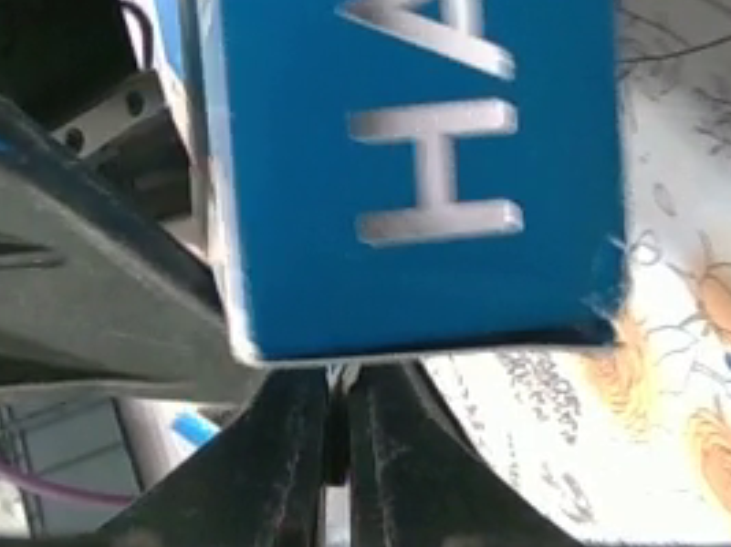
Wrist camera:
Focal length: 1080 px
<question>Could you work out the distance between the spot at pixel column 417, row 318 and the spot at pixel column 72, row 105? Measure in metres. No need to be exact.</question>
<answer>My estimate is 0.17 m.</answer>
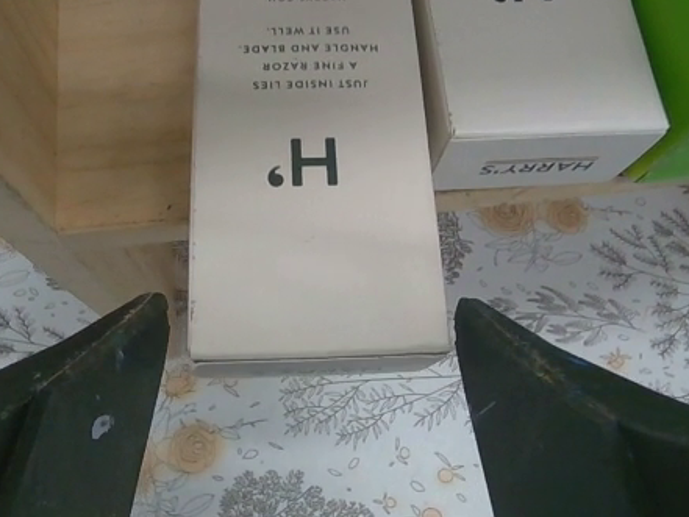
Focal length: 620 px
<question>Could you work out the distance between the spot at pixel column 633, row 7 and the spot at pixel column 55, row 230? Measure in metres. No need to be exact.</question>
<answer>My estimate is 0.17 m.</answer>
